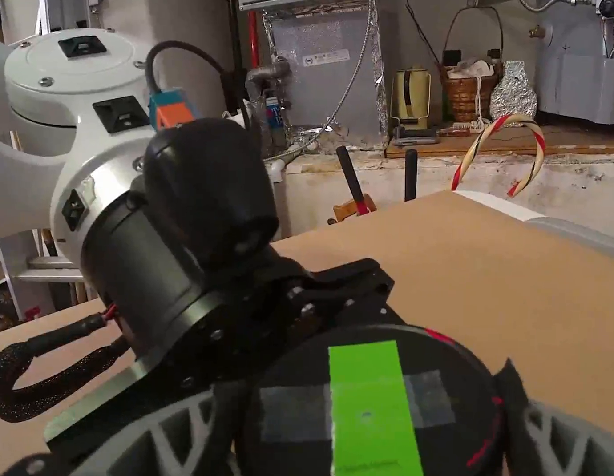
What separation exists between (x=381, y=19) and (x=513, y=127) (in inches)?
21.16

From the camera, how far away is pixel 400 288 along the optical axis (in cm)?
29.9

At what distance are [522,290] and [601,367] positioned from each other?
0.081m

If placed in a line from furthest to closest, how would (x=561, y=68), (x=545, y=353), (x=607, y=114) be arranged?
(x=561, y=68) > (x=607, y=114) > (x=545, y=353)

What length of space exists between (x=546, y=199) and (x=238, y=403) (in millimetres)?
1260

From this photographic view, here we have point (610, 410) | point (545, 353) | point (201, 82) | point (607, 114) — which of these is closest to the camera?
point (610, 410)

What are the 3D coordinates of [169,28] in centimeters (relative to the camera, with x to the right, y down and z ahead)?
(-43.6, -65.6, 137.7)

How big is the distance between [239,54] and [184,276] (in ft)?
5.511

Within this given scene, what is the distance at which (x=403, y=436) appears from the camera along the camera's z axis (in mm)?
93

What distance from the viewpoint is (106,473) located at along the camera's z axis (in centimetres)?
7.3

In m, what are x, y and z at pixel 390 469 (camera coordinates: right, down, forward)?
(0.017, 0.050, 0.087)

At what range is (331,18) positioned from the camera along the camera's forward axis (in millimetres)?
1313

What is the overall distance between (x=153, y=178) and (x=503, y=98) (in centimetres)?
149.7

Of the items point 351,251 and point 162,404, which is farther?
point 351,251

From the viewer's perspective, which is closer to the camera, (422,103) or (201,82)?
(422,103)

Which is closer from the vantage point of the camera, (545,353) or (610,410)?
(610,410)

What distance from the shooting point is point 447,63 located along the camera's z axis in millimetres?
1536

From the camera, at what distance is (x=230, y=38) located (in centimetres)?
165.9

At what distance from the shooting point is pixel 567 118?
1356 millimetres

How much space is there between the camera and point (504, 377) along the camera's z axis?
0.105 m

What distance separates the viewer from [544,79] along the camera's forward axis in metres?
1.323

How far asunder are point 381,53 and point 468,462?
1395mm

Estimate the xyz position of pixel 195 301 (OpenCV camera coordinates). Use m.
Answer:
(-0.038, 0.020, 0.146)
